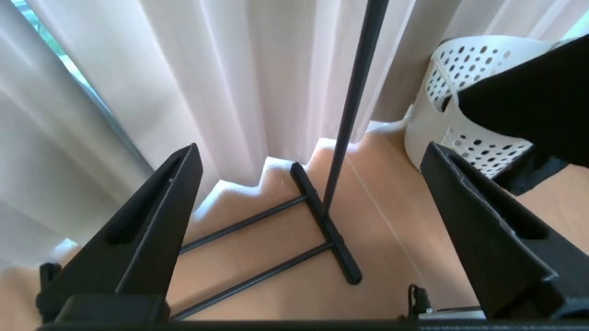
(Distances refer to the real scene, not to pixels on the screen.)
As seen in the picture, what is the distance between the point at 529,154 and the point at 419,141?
27.8cm

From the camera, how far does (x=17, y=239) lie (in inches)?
28.26

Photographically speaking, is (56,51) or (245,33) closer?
(56,51)

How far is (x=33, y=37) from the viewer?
374mm

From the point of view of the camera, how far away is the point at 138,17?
0.462m

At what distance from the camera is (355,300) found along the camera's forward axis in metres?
0.814

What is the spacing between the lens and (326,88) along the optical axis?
0.849m

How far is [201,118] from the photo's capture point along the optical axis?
2.228 ft

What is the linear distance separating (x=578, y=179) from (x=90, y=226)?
4.945 feet

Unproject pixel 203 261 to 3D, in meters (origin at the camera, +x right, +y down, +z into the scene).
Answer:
(-0.251, 0.280, 0.867)

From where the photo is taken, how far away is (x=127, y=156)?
599mm

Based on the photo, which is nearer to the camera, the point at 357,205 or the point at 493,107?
the point at 493,107

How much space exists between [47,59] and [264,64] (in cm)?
38.5

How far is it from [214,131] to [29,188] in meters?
0.369

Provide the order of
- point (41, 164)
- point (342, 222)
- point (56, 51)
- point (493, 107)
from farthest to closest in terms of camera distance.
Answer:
point (342, 222) → point (493, 107) → point (41, 164) → point (56, 51)

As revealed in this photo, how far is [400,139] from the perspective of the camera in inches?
43.13

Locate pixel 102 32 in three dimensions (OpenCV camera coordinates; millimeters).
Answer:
(-265, -186, 422)

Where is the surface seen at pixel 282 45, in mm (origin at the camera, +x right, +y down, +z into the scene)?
(-18, -240, 607)

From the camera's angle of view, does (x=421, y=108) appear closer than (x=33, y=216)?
No

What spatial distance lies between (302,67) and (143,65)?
30.6 cm

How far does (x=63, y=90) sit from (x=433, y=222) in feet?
3.149

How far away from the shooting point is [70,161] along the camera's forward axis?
24.55 inches

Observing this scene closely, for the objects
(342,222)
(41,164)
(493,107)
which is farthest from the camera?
(342,222)
